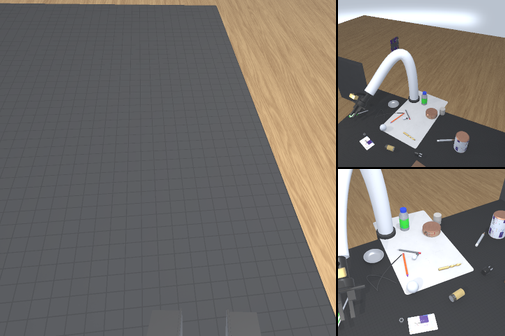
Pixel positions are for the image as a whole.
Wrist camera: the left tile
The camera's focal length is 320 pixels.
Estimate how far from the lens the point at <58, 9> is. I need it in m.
0.43 meters

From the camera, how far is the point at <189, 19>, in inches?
16 inches

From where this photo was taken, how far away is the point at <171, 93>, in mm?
310 millimeters

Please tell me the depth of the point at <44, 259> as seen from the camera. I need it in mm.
200 millimeters

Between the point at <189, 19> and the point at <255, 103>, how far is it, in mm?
1300 millimeters

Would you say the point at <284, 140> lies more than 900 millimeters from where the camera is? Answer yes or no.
Yes

